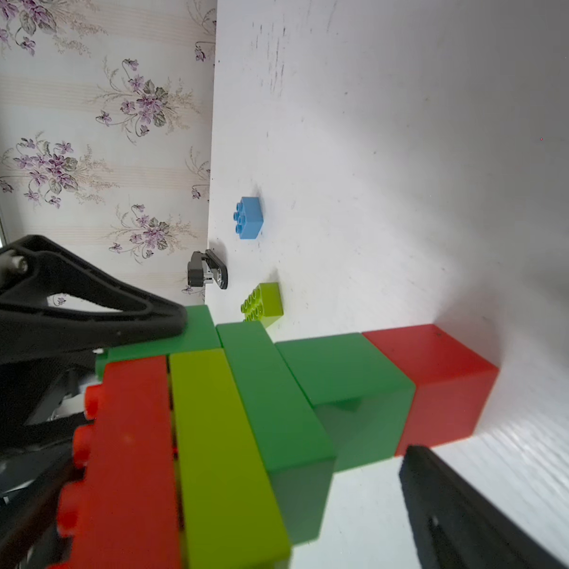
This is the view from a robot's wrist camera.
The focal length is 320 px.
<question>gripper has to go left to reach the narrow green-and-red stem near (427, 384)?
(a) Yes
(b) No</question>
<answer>(b)</answer>
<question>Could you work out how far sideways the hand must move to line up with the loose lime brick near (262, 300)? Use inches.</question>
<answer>0.6 inches right</answer>
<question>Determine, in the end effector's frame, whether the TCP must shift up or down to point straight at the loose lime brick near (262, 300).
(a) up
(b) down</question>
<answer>(b)</answer>
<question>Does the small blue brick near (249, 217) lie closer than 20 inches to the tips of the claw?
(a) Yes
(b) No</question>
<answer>(a)</answer>
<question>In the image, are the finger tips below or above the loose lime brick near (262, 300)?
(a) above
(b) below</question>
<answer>(b)</answer>
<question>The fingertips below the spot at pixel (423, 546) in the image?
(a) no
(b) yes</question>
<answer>(a)</answer>
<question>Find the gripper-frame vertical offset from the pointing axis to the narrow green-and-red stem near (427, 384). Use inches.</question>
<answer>0.5 inches up</answer>
